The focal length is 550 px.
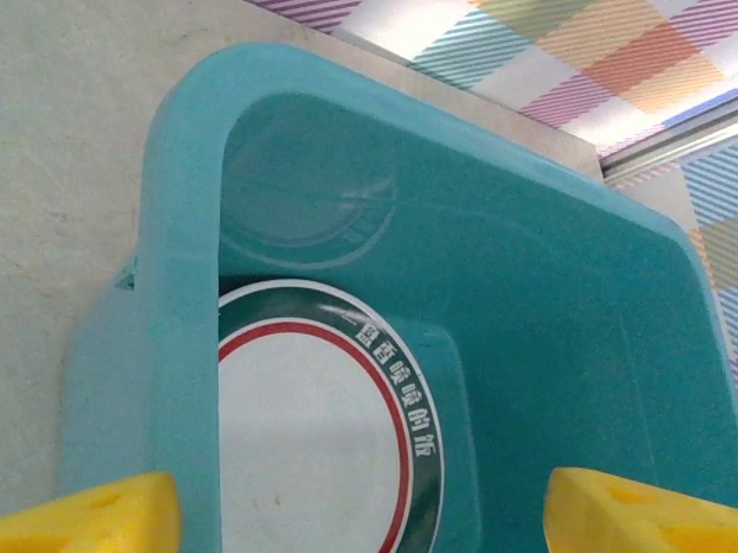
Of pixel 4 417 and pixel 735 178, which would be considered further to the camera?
pixel 735 178

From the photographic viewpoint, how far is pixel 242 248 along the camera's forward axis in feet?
0.782

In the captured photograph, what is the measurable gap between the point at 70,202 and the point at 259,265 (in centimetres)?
10.6

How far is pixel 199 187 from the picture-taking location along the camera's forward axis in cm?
11.9

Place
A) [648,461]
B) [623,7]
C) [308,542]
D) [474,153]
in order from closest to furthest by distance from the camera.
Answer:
[474,153]
[308,542]
[648,461]
[623,7]

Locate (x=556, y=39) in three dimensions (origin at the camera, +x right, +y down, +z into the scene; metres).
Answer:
(0.175, -0.221, 0.517)

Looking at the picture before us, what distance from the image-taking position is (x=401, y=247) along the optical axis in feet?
0.905

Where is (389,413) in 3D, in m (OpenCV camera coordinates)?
(0.012, 0.080, 0.317)

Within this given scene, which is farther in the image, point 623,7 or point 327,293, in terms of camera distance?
point 623,7

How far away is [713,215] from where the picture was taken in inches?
28.10

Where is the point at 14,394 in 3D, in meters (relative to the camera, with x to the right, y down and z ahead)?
(-0.158, 0.053, 0.237)

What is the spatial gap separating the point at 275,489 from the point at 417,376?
0.107 meters

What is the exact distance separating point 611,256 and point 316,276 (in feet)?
0.564

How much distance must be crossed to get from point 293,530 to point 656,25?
538 millimetres

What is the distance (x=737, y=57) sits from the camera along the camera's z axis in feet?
1.957

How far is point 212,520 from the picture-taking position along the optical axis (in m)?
0.100

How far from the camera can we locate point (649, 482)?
331 millimetres

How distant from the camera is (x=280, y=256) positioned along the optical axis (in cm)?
26.2

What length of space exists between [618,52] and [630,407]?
0.380 m

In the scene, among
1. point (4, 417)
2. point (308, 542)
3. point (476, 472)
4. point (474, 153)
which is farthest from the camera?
point (476, 472)

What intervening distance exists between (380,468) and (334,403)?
0.046m

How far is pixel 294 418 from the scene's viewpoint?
284 mm

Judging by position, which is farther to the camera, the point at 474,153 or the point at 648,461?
the point at 648,461
